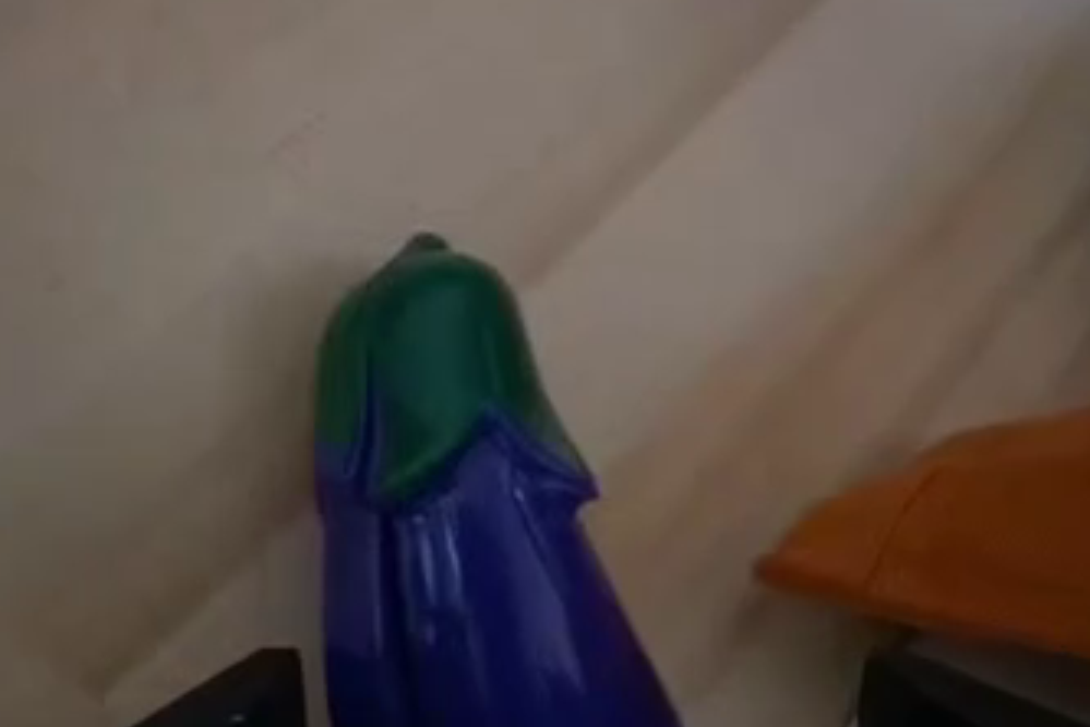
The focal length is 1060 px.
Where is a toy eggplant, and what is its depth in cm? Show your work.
Position in the image: (492, 676)
Edges: (326, 669), (603, 570)
Span in pixels = sqrt((603 - 326)^2 + (669 - 570)^2) = 294 px
Actual span: about 2.7 cm
Distance = focal length * actual span / span in pixels = 1060 * 2.7 / 294 = 9.7 cm
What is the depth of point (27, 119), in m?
0.092
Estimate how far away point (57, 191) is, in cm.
9.4
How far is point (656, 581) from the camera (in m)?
0.131
